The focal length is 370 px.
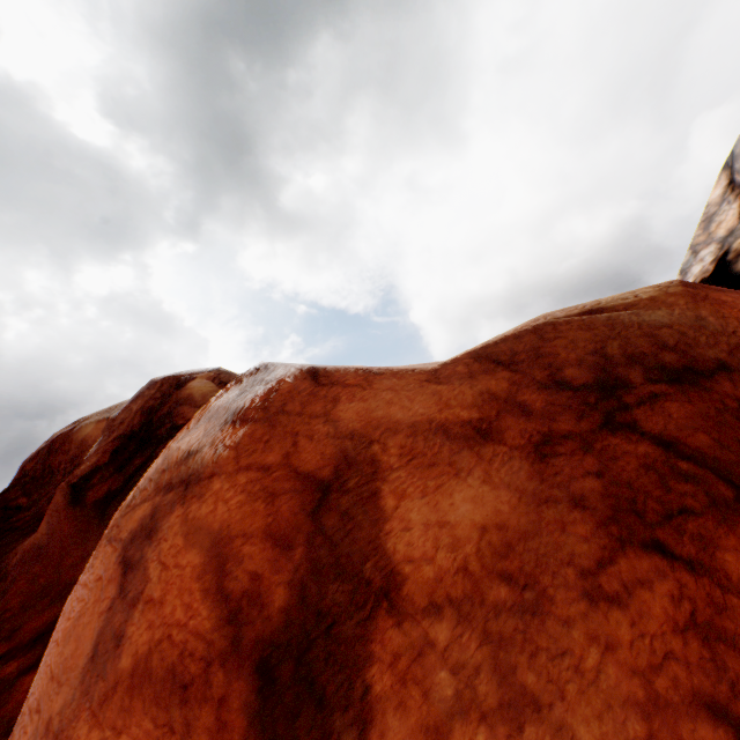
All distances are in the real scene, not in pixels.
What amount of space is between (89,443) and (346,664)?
1067 centimetres

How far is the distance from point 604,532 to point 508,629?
3.41 ft

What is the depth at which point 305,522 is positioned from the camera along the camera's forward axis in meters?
2.47

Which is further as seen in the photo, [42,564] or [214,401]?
[42,564]

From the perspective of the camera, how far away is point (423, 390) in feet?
12.9

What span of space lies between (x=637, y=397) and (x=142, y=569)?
435cm

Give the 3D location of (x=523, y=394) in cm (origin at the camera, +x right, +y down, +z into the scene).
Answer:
(159, 26, 385)

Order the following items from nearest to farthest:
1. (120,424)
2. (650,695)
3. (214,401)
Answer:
(650,695) → (214,401) → (120,424)

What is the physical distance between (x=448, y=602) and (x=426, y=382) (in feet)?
7.46

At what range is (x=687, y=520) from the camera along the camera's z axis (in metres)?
2.48

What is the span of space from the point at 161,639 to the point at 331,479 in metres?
1.38

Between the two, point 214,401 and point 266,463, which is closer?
point 266,463

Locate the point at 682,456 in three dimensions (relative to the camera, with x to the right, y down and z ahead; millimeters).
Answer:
(2376, 654, 2811)

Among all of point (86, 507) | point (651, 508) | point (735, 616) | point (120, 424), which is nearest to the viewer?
point (735, 616)

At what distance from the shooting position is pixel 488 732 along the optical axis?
1725mm

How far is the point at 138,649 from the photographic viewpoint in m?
2.31

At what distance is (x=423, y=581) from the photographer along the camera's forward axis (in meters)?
2.25

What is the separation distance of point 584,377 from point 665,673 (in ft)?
8.26

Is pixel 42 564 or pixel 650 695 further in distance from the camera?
pixel 42 564

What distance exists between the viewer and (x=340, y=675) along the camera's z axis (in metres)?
1.85

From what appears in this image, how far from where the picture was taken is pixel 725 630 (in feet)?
6.22

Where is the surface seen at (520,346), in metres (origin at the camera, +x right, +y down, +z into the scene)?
(1.70, -0.27, 4.18)

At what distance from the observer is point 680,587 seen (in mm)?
2117
